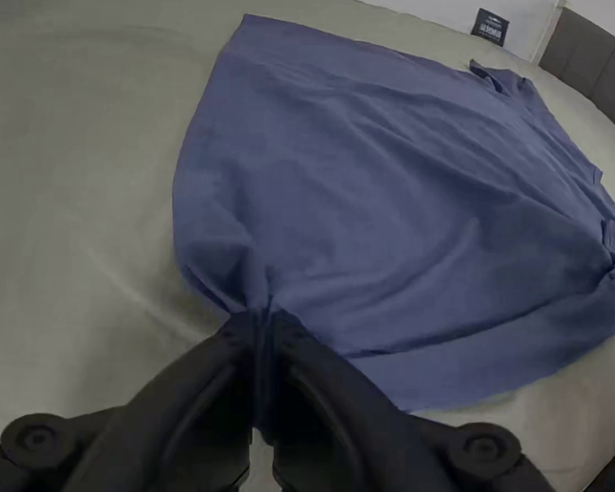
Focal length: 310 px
(1) I want to know how far point 149,139 is from the camera.
A: 37.0 centimetres
B: 66.2 centimetres
C: 20.6 centimetres
D: 118.6 centimetres
Solution: C
(2) How far is point 340,182 from me, looking through this camera?
A: 22.2 centimetres
B: 5.9 centimetres
C: 11.5 centimetres
D: 3.1 centimetres
Solution: A
(3) Please report the distance between the lens and point 429,0.
A: 268.9 centimetres
B: 149.2 centimetres
C: 82.8 centimetres
D: 45.9 centimetres
Solution: C
(4) How far would I have to move to get from point 195,193 to point 144,231 in a straight line?
A: 9.0 centimetres
B: 4.2 centimetres
Solution: B
